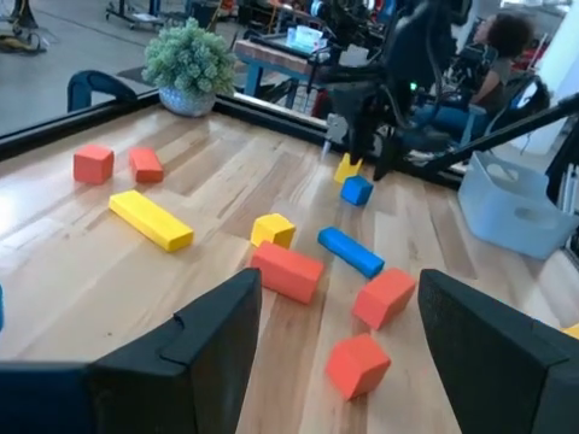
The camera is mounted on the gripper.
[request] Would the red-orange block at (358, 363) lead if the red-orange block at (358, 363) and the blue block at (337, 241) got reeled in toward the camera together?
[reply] yes
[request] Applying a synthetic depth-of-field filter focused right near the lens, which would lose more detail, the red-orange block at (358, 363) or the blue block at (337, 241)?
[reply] the blue block
